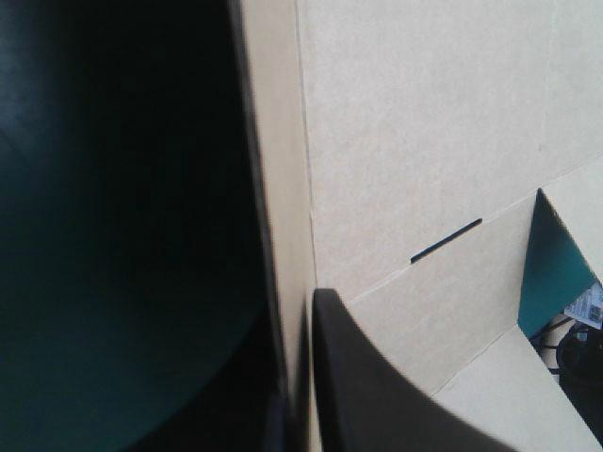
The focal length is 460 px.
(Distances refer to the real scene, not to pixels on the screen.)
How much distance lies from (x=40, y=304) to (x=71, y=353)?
0.019 metres

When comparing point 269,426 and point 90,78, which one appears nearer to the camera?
point 269,426

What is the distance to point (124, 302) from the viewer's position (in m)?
0.144

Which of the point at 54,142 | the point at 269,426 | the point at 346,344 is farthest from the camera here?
the point at 54,142

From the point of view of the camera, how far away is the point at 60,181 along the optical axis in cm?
12.3

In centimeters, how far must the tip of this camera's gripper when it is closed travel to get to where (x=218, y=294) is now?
5.4

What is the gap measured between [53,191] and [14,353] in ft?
0.149

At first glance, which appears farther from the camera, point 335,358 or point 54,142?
point 54,142

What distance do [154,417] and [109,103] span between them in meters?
0.106

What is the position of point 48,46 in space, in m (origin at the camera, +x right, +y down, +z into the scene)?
(-0.060, -0.038, 0.114)

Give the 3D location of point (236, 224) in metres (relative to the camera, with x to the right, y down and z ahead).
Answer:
(-0.021, 0.008, 0.162)

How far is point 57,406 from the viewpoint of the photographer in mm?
138

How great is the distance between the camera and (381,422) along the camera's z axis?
6.4cm

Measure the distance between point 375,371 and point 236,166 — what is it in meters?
0.093

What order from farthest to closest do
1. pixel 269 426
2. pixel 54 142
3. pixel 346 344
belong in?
pixel 54 142 > pixel 346 344 > pixel 269 426

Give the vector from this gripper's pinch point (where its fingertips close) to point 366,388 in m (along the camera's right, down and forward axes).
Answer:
(0.009, -0.002, -0.046)

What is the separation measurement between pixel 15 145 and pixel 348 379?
96 mm

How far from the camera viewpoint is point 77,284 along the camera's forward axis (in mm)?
133

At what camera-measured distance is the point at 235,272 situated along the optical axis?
0.547 ft

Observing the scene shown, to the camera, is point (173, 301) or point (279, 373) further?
point (173, 301)

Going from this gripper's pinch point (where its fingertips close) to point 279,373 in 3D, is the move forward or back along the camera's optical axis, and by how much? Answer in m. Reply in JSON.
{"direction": "back", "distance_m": 0.040}

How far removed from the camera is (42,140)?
4.66 inches

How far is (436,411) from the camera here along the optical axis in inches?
2.63

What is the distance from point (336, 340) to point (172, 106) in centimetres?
8.5

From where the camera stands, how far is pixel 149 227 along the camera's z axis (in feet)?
0.467

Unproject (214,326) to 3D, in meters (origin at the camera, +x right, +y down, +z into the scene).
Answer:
(-0.030, 0.044, 0.167)

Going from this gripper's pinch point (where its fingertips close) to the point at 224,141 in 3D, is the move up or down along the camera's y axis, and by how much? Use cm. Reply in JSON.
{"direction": "up", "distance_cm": 5.1}
